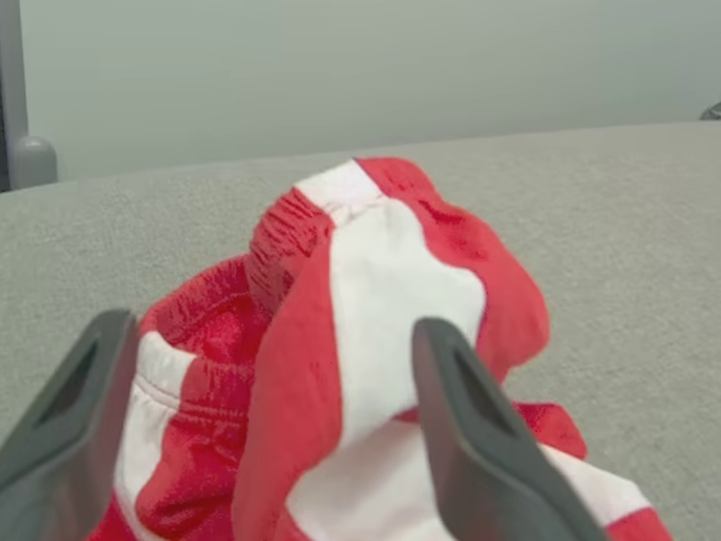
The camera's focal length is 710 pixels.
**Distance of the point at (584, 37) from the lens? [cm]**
Approximately 92.6 cm.

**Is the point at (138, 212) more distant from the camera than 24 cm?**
Yes.

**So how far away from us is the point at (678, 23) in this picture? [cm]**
Approximately 101.2 cm.

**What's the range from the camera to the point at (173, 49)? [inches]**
Approximately 25.1 in.

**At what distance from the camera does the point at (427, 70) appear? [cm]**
Approximately 82.0 cm.

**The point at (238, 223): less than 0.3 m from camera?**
No.

